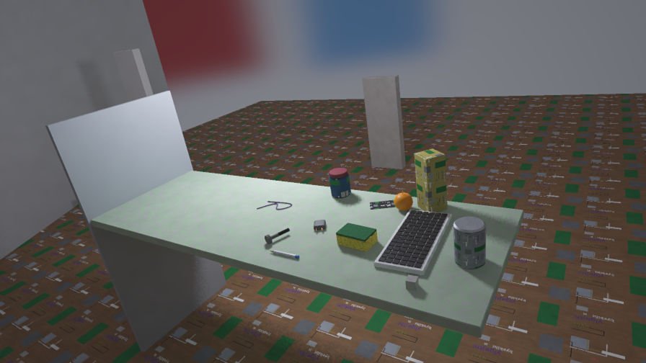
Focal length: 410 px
When you look at this picture and think about how far things are from the camera, which would you say is nearer, the can seen at (469, 242) or the bolt seen at (270, 238)?
Of the can seen at (469, 242) and the bolt seen at (270, 238), the lower depth value goes to the can.
What is the distance between the camera and the sponge seen at (357, 237)?
The range from the camera to the sponge seen at (357, 237) is 3.7 feet.
In this photo, does the surface at (401, 217) lie less than 10 feet from the point the shot was taken from? (Y/N)
Y
Say how far the bolt seen at (270, 238) is from the keyboard seen at (414, 242).
Taking depth into account, the bolt seen at (270, 238) and the keyboard seen at (414, 242) are 1.4 feet apart.
How far is the sponge seen at (357, 237) from the can seen at (469, 242)?
The estimated distance from the can seen at (469, 242) to the sponge seen at (357, 237) is 1.0 feet.
